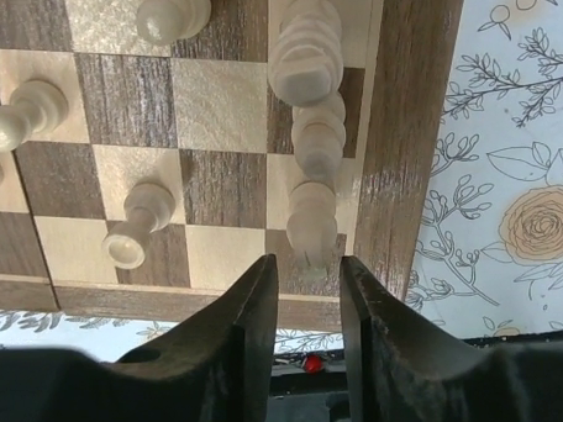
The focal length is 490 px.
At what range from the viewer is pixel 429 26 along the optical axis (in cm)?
13.9

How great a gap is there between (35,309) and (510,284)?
210 millimetres

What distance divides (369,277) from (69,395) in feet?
0.31

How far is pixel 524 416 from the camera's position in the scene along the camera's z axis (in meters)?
0.03

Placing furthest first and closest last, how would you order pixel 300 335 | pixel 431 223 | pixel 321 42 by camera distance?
pixel 300 335 → pixel 431 223 → pixel 321 42

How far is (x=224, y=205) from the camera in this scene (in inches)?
6.95

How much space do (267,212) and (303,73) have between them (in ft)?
0.28

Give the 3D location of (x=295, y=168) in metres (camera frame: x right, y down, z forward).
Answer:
(0.005, -0.015, 0.166)

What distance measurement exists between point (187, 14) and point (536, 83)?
123mm

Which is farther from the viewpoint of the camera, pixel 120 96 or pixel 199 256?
pixel 199 256

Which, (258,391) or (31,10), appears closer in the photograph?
(258,391)

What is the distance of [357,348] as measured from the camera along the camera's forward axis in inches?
3.81

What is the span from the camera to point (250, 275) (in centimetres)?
12.5

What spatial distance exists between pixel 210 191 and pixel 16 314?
14.6cm

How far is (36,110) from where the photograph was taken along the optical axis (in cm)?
14.9

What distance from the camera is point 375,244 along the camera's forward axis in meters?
0.18

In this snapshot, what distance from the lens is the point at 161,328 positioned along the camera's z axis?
0.819 ft

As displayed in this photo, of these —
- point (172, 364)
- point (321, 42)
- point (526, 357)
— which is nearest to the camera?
point (526, 357)

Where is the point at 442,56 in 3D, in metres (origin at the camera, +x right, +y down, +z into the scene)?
(0.049, -0.047, 0.142)

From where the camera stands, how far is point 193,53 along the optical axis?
0.489 ft

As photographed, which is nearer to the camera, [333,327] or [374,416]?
[374,416]

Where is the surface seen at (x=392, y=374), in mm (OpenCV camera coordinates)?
(14, 21, 61)

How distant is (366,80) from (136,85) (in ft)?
0.24
